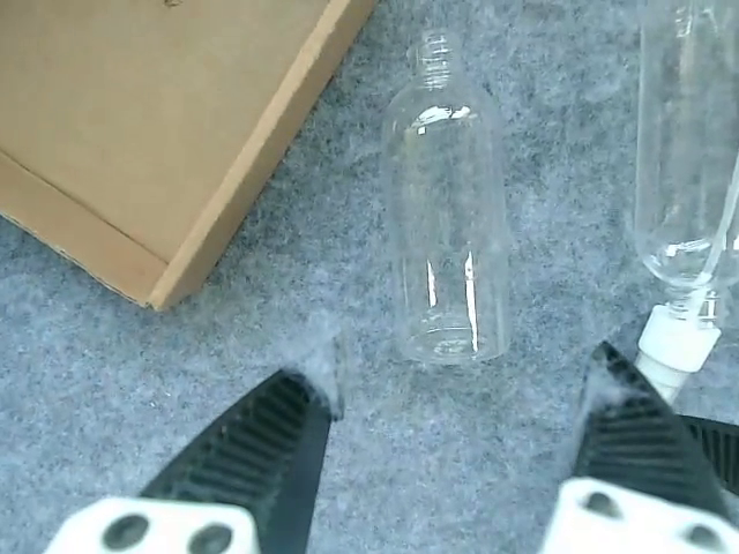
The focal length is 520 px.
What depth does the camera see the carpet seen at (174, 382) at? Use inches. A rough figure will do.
9 inches

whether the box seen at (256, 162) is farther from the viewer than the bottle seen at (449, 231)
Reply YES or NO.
NO

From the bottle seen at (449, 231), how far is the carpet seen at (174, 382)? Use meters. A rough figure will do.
0.14 meters

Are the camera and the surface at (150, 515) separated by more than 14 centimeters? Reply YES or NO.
NO

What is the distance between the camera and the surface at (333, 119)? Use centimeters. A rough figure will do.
20 centimeters

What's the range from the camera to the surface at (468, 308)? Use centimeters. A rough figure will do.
21 centimeters

